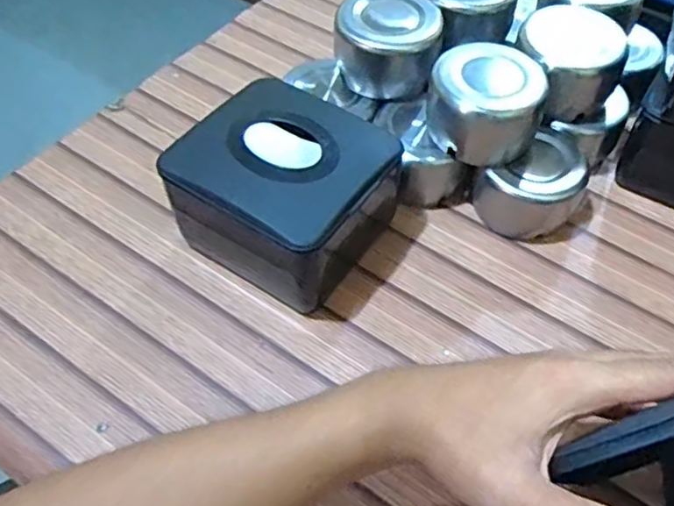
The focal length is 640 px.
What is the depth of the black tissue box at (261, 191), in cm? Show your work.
Endpoints: (176, 138), (366, 252)
Actual size ≈ 15.2 cm
Size in pixels = √((366 − 176)² + (252 − 138)²) = 222 px
Depth = focal length × actual size ÷ size in pixels = 640 × 15.2 ÷ 222 = 43.8 cm
